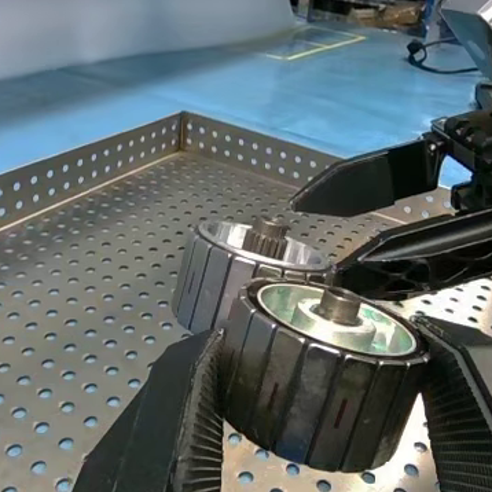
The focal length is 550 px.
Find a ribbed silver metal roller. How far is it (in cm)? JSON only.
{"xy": [322, 370], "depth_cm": 8.1}
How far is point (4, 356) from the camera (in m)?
0.269
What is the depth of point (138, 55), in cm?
87.5
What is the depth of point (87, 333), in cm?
29.1
